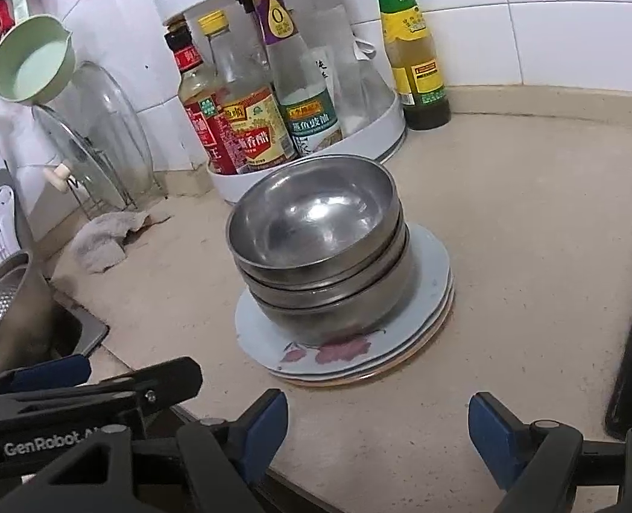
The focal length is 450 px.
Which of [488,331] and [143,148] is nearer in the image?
[488,331]

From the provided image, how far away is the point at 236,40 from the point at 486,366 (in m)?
0.44

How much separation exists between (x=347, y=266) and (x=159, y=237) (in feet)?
1.56

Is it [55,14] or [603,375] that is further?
[55,14]

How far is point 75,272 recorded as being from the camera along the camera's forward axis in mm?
695

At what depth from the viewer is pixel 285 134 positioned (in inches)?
21.16

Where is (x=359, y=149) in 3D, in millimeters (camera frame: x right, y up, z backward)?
(51, 132, -541)

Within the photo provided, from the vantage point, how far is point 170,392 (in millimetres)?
168

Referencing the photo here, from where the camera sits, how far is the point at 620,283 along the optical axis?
284 mm

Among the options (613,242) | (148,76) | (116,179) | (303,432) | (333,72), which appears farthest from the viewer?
(116,179)

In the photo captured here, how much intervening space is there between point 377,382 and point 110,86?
0.63 metres

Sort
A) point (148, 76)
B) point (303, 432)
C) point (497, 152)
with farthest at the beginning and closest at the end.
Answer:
point (148, 76), point (497, 152), point (303, 432)

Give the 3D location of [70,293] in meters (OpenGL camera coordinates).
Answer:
(-0.391, -0.049, -0.635)

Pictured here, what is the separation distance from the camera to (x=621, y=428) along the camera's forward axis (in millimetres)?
196

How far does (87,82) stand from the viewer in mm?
660

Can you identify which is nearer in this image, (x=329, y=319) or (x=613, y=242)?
(x=329, y=319)

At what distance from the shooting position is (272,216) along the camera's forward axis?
311mm

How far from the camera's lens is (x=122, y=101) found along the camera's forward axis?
0.64 meters

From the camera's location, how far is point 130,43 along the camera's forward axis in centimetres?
60.7

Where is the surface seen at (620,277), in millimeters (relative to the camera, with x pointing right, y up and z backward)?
(232, -12, -287)

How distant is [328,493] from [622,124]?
55.5 centimetres

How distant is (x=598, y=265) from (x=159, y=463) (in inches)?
13.47

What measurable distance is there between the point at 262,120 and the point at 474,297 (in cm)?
32.4
